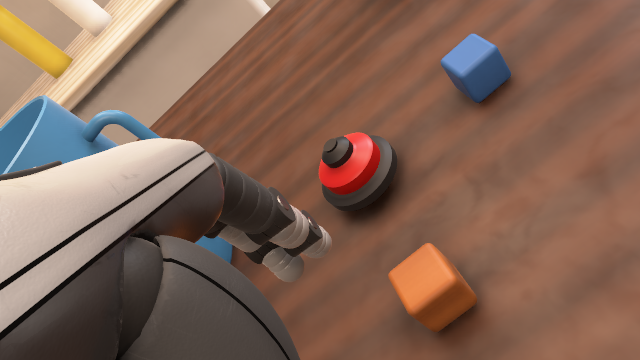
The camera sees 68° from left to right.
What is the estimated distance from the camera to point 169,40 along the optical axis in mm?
1249

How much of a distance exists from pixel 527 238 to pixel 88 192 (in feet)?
0.851

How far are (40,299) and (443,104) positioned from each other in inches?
14.33

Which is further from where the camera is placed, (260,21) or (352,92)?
(260,21)

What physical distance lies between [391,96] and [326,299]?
0.642 ft

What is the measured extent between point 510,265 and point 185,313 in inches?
9.51

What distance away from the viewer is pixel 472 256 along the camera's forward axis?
29.7 cm

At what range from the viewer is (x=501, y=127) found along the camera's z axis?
33.9cm

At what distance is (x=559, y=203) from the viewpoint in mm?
281

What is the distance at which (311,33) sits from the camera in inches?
24.28

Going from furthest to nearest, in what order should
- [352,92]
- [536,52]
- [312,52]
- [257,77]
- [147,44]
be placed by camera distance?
[147,44] → [257,77] → [312,52] → [352,92] → [536,52]

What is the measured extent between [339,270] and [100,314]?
11.82 inches

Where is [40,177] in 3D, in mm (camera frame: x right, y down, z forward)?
(-48, 0, 83)

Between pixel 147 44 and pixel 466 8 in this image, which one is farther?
pixel 147 44

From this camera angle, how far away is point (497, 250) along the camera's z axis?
0.289 metres

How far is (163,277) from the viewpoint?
0.081 meters

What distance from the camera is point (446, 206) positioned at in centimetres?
33.1

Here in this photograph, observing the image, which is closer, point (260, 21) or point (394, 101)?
point (394, 101)

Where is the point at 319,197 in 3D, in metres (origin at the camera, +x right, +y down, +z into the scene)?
(0.000, 0.016, 0.423)

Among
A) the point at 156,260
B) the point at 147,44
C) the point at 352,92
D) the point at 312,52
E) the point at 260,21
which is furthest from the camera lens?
the point at 147,44

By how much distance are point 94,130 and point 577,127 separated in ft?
1.132

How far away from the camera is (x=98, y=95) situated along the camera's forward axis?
1275 mm

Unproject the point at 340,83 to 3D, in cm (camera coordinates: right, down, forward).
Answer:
(2.2, -10.2, 50.6)
